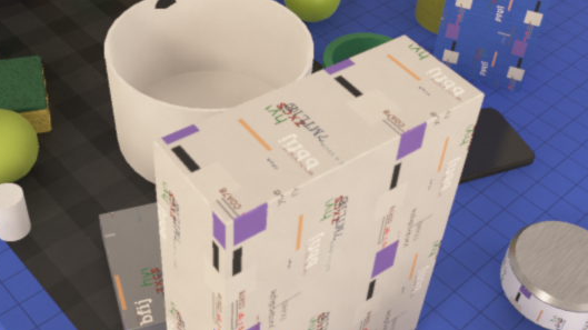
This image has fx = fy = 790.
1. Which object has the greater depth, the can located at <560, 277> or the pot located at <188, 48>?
The pot.
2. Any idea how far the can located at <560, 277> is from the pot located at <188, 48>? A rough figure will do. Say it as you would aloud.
Thirty-nine centimetres.
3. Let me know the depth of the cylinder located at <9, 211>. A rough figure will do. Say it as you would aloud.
Fifty-nine centimetres.
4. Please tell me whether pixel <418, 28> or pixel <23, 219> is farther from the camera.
Pixel <418, 28>.
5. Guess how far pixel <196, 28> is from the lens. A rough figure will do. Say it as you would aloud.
Seventy-three centimetres.
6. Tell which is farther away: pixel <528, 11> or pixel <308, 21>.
Pixel <308, 21>.
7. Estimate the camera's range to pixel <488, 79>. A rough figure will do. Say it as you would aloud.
Seventy-eight centimetres.
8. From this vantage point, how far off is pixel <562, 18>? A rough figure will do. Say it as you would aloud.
Eighty-eight centimetres.
